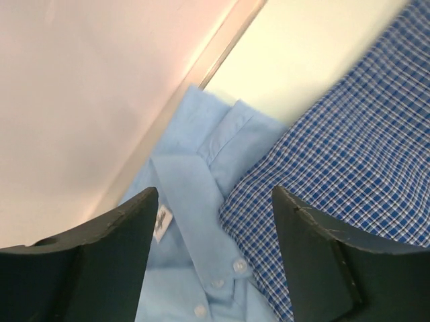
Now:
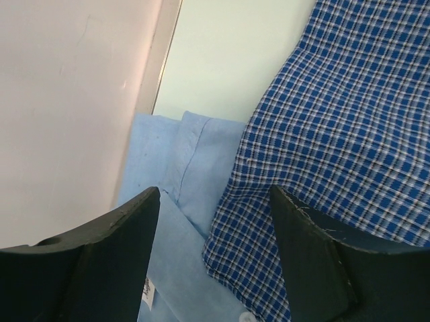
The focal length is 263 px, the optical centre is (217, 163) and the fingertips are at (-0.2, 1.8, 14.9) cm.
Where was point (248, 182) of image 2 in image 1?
[268, 170]
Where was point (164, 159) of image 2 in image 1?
[207, 129]
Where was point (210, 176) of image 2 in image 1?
[244, 155]
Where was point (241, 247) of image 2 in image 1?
[250, 214]
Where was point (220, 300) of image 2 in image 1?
[224, 245]
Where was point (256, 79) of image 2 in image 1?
[300, 94]
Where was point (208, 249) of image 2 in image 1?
[225, 209]
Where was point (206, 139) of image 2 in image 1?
[250, 126]
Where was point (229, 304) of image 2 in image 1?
[230, 250]
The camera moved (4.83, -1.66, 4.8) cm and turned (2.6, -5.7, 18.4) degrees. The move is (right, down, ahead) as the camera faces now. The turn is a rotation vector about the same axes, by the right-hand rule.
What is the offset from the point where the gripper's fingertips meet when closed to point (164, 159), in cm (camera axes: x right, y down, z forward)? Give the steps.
In image 1: (207, 129)
Lens distortion: small
Without the rotation = (207, 129) rotated by (-2.6, 5.7, -18.4) degrees = (224, 142)
Disparity in x = 224 - 164 = 60 px
Pixels from centre = 224 - 217 = 7 px
Depth = (focal length * move right - pixels from centre * move ahead) / disparity = (263 * 4.83 - 7 * 4.8) / 60 = (1270.29 - 33.6) / 60 = 1236.69 / 60 = 20.6 cm
Right of the camera = (x - centre x) * depth / focal length = (164 - 217) * 20.6 / 263 = -4.2 cm
Down from the camera = (y - centre y) * depth / focal length = (159 - 163) * 20.6 / 263 = -0.3 cm
Offset = (right, down, depth) - fingertips = (-4.2, -0.3, 20.6) - (-0.2, 1.8, 14.9) = (-4.0, -2.1, 5.7) cm
Between the fingers? no
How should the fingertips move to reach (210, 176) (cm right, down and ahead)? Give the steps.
In image 1: (244, 155)
Lens distortion: small
Without the rotation = (244, 155) rotated by (-2.6, 5.7, -18.4) degrees = (268, 154)
Disparity in x = 268 - 210 = 58 px
Pixels from centre = 268 - 217 = 51 px
Depth = (focal length * move right - pixels from centre * move ahead) / disparity = (263 * 4.83 - 51 * 4.8) / 58 = (1270.29 - 244.8) / 58 = 1025.49 / 58 = 17.7 cm
Right of the camera = (x - centre x) * depth / focal length = (210 - 217) * 17.7 / 263 = -0.5 cm
Down from the camera = (y - centre y) * depth / focal length = (176 - 163) * 17.7 / 263 = 0.9 cm
Offset = (right, down, depth) - fingertips = (-0.5, 0.9, 17.7) - (-0.2, 1.8, 14.9) = (-0.3, -0.9, 2.8) cm
Between the fingers? no
